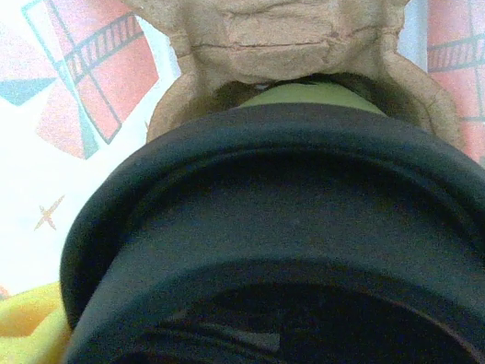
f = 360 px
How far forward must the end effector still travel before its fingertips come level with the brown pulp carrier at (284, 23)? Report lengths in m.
About 0.062 m

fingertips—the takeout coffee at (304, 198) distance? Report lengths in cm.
About 4.2 cm

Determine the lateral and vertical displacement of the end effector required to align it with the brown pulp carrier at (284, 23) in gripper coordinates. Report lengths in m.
Left 0.004 m and up 0.055 m

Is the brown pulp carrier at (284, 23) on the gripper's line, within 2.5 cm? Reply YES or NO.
NO

